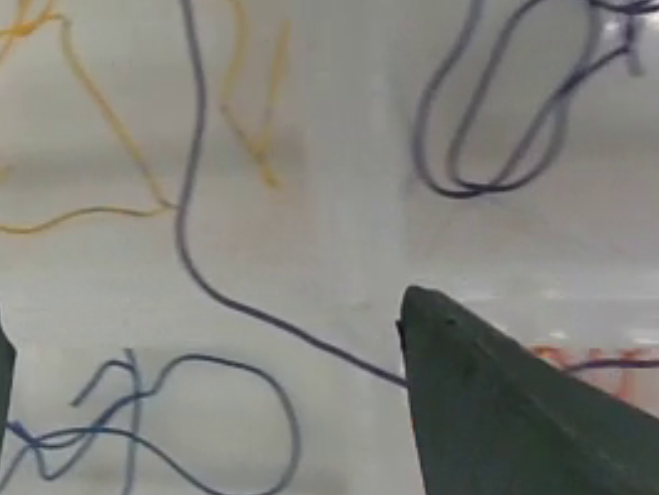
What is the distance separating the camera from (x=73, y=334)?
26.7cm

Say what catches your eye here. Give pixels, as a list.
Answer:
- orange wire (38, 80)
- long purple-blue wire (197, 130)

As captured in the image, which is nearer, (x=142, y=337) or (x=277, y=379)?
(x=142, y=337)

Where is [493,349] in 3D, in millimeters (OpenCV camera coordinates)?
(19, 12, 117)

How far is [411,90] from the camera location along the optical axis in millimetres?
284

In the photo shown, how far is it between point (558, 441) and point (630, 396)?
0.742 feet

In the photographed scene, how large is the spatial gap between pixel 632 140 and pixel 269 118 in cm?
10.5

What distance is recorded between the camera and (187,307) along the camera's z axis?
0.833 ft

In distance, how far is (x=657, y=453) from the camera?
0.088 metres

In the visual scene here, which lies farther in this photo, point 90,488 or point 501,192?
point 90,488

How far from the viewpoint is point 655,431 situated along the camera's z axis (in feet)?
0.312

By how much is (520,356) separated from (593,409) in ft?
0.053

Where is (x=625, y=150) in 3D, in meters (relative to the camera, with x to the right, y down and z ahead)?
(0.081, -0.027, 0.279)

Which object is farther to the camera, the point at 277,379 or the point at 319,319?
the point at 277,379

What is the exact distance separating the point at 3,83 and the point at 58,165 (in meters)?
0.033

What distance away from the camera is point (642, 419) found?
96 mm

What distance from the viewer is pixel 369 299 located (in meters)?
0.238

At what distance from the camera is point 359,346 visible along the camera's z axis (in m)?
0.243
